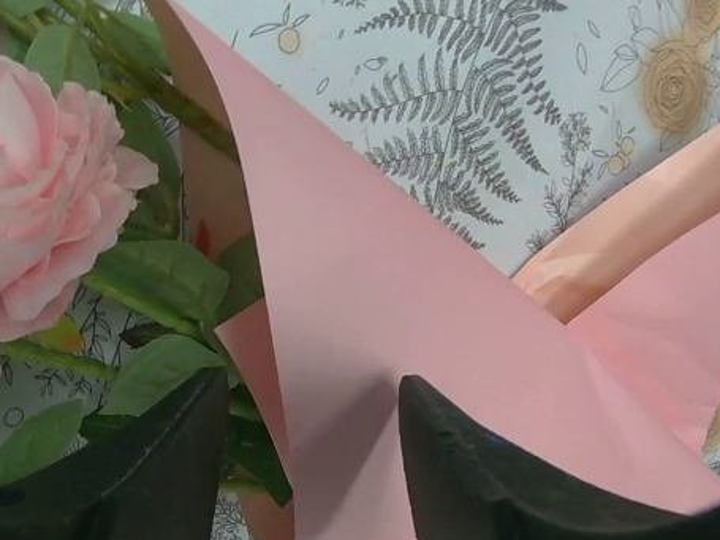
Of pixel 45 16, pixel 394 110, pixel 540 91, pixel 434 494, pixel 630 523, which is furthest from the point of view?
pixel 540 91

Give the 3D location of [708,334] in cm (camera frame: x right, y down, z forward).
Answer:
(15.4, 2.9, 28.3)

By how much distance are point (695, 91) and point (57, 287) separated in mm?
300

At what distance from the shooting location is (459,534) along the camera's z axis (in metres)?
0.09

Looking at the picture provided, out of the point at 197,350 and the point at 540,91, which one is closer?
the point at 197,350

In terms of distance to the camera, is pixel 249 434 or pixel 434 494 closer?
pixel 434 494

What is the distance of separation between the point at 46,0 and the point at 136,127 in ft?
0.12

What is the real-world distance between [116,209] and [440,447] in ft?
0.27

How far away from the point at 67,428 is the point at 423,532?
111 millimetres

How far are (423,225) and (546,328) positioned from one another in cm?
6.7

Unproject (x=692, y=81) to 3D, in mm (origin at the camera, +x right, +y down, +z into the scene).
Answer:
(155, -87, 305)

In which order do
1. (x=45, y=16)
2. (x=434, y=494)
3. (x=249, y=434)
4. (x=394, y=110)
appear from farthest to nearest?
(x=394, y=110) > (x=249, y=434) > (x=45, y=16) > (x=434, y=494)

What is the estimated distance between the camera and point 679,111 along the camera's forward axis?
303 mm

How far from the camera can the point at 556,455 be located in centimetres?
20.6

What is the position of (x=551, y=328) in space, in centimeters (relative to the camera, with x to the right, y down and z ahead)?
(6.3, 2.0, 20.9)

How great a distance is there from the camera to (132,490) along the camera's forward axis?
7.4cm

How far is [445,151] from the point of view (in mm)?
250

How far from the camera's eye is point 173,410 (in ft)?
0.36

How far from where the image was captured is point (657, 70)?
0.29 metres

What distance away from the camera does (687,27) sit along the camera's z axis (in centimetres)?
30.0

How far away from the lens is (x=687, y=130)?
1.006 feet

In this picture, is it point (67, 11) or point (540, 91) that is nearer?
point (67, 11)

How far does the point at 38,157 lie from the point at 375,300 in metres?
0.08
